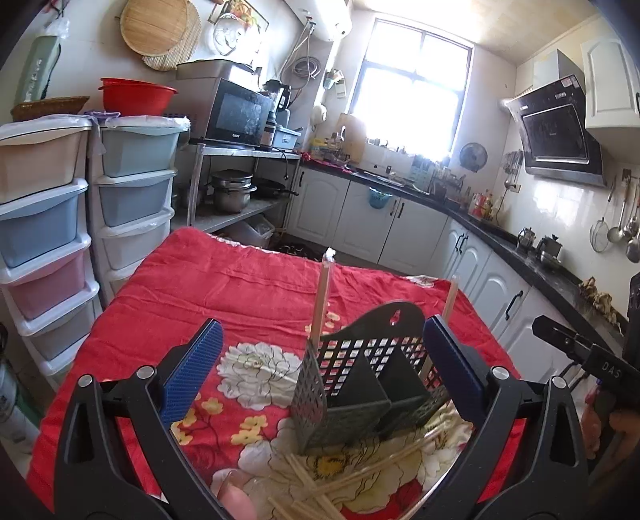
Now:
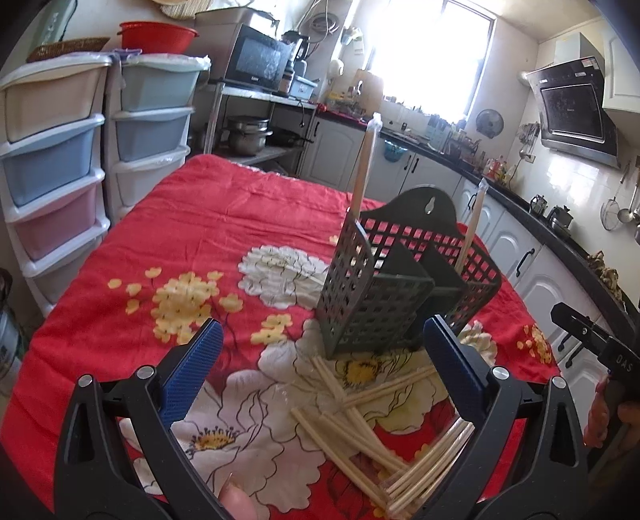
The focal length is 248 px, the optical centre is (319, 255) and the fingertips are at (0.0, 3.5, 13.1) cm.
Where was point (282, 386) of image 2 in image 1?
[260, 480]
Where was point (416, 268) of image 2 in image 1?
[374, 388]
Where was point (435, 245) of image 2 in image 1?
[403, 347]
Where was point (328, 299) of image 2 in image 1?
[300, 400]
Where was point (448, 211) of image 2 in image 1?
[414, 318]
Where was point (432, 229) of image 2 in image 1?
[398, 335]
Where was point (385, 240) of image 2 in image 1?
[348, 354]
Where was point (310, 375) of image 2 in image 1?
[284, 470]
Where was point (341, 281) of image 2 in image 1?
[308, 391]
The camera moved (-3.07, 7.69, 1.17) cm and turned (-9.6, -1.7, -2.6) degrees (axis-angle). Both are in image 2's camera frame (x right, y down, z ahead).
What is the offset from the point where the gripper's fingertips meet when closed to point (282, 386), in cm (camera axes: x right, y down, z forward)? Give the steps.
Same point in image 1: (260, 480)
Lens distortion: too large to triangulate
Depth ≈ 18.0 cm
Right of the camera ≈ -3.0 cm
Down from the camera ≈ 10.7 cm
Offset = (right, down, depth) − fingertips = (-3.0, 10.7, 18.0) − (0.0, 3.5, 13.1) = (-3.0, 7.2, 4.9) cm
Between the fingers? no
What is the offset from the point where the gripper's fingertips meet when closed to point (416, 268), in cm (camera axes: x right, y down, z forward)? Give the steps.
Same point in image 1: (374, 388)
Lens distortion: too large to triangulate
Depth ≈ 20.4 cm
Right of the camera ≈ 8.4 cm
Down from the camera ≈ 1.2 cm
Offset = (right, down, depth) − fingertips = (8.4, 1.2, 20.4) − (0.0, 3.5, 13.1) = (8.4, -2.3, 7.3) cm
Between the fingers? no
